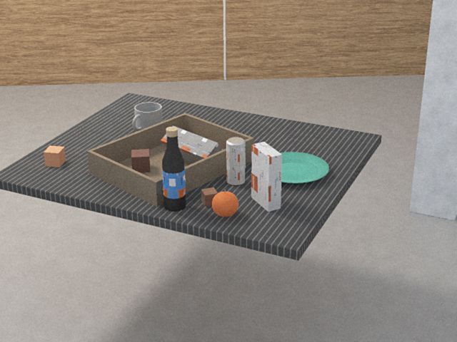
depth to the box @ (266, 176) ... 6.7 ft
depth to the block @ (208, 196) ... 6.9 ft
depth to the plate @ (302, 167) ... 7.6 ft
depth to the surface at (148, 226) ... 10.5 ft
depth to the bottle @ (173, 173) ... 6.7 ft
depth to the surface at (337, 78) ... 15.9 ft
